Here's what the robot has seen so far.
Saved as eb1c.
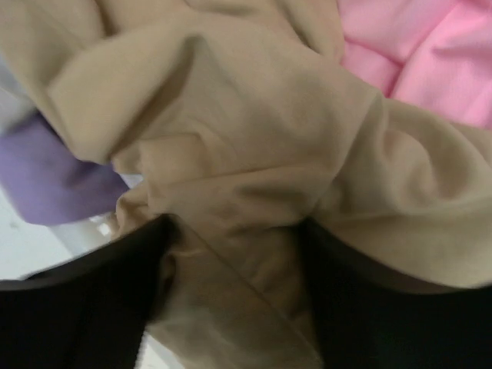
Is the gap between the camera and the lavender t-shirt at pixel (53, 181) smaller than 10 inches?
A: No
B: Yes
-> B
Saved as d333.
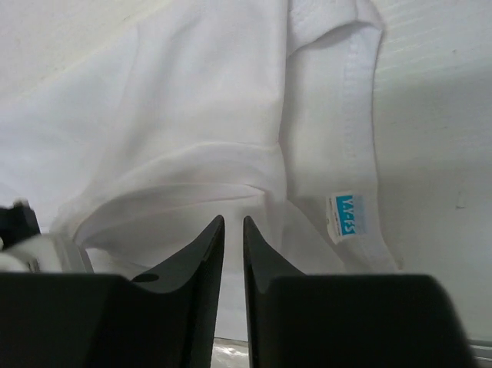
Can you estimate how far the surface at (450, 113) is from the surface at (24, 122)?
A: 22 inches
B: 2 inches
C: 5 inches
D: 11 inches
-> D
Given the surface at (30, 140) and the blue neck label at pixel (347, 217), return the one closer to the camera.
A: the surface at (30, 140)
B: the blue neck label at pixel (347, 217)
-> B
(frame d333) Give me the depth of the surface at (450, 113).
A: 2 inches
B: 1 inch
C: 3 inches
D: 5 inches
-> D
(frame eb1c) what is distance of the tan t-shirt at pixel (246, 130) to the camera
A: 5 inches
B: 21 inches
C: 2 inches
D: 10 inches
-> A
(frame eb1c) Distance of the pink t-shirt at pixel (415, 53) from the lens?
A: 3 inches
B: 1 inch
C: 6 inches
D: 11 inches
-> C
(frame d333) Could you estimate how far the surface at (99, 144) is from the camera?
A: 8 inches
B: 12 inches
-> A
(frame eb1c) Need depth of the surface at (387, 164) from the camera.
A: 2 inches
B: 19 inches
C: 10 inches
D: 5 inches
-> D
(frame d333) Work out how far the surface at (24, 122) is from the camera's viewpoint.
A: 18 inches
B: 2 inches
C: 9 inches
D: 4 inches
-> C
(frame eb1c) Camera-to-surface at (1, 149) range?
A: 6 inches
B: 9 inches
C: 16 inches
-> A
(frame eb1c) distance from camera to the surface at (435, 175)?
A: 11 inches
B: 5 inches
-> B
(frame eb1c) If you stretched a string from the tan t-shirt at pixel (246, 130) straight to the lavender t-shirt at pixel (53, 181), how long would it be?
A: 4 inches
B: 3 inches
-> A
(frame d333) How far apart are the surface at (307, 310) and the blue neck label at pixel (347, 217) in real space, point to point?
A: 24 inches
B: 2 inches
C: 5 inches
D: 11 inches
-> C
